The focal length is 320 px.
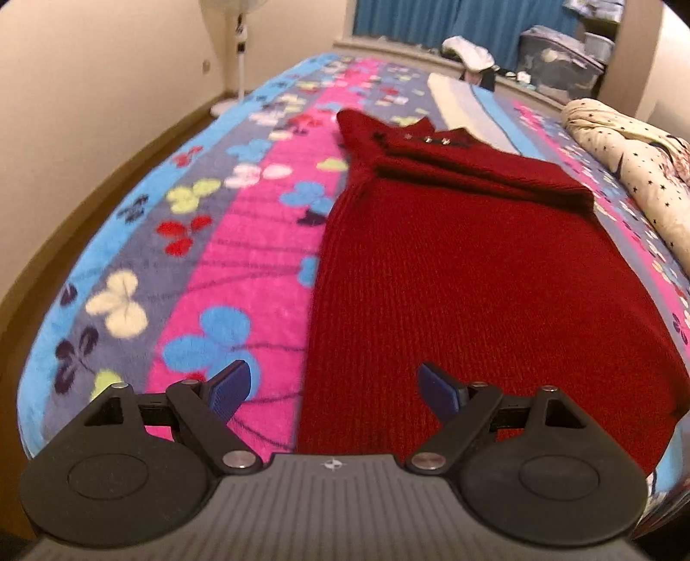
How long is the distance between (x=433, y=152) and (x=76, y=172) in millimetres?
1316

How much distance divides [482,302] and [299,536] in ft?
0.906

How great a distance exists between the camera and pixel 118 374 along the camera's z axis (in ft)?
0.637

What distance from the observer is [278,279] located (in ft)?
0.893

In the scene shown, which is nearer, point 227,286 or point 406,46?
point 227,286

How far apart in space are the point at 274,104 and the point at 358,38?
197.4cm

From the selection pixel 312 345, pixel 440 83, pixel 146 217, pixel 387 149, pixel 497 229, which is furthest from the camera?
pixel 440 83

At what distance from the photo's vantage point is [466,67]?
156.5cm

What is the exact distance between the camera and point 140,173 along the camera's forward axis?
4.212ft

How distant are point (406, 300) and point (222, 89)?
90.41 inches

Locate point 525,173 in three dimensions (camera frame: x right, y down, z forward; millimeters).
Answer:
(314, -195, 444)

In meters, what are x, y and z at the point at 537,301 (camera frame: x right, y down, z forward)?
(0.209, 0.011, 0.287)

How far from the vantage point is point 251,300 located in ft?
0.834

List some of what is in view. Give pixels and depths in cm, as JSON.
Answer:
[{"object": "dark red knitted sweater", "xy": [466, 281], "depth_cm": 29.3}, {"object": "flowered bedspread", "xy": [207, 258], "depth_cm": 27.8}]

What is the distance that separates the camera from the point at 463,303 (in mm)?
272

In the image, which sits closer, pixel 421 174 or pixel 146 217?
pixel 146 217

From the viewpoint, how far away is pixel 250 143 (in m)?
0.451

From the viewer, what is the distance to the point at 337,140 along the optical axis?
1.628 ft
